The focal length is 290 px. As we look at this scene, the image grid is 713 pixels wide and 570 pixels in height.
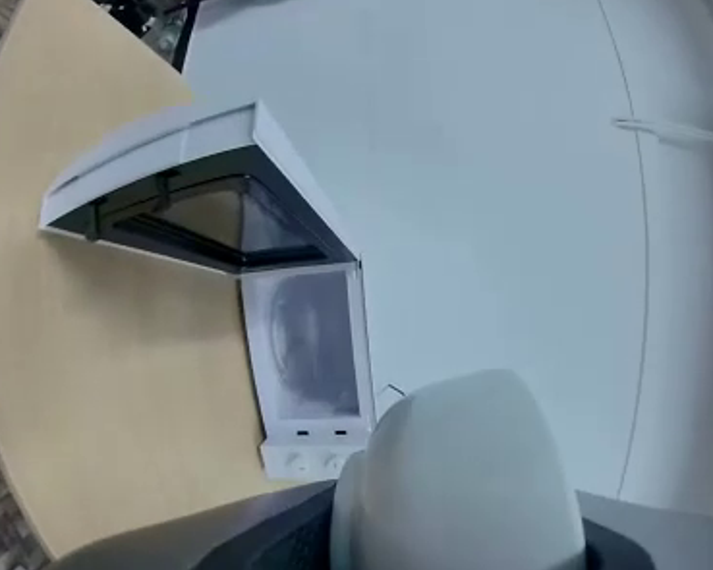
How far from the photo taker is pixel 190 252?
0.369 m

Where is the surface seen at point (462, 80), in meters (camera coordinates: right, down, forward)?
(0.358, -0.784, 0.962)

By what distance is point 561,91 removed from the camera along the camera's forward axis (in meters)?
0.900

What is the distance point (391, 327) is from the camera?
1.013 metres

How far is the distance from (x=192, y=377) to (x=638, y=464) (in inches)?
71.60

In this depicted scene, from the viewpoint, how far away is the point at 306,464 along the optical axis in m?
0.478

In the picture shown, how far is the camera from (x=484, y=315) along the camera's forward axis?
0.962 metres

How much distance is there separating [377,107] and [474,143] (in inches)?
14.49

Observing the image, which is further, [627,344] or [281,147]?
[627,344]

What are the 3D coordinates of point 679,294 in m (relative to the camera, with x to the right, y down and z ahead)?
(1.399, -0.027, 0.820)

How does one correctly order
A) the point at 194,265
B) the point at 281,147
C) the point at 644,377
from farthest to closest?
the point at 644,377, the point at 194,265, the point at 281,147

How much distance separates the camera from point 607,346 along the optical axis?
0.884m

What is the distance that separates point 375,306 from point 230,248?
0.665 meters

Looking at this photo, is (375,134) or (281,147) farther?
(375,134)

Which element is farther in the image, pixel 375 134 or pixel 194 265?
pixel 375 134

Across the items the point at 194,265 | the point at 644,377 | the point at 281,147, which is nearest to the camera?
the point at 281,147

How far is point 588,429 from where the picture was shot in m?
0.894

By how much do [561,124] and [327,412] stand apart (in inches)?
49.61

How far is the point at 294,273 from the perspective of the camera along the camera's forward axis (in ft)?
1.660

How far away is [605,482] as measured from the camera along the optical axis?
869 millimetres

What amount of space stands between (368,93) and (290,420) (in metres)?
1.089

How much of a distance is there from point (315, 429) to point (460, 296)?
0.687 m

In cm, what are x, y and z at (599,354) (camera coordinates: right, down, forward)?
(96.6, 25.0, 89.0)
